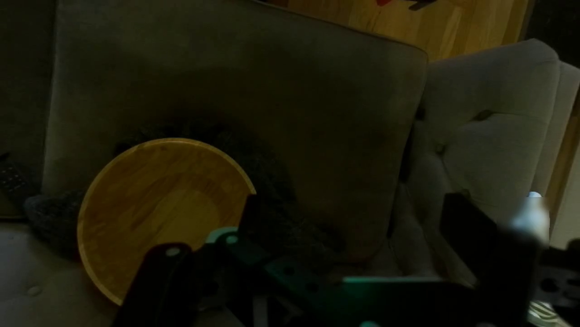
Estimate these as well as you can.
Query: The floor near (457, 27) to the point at (345, 245), how far?
Result: 1079 mm
Query: Does the camera see the floor near (457, 27) at a greater distance than the point at (124, 274)? True or false?
Result: True
Query: Estimate, in the real 3D scene, the distance from the point at (154, 126) to the point at (453, 150).
Result: 604 mm
Query: The point at (345, 245) — depth?
Result: 789 mm
Query: Estimate the distance from the camera to the point at (433, 99).
Result: 730 mm
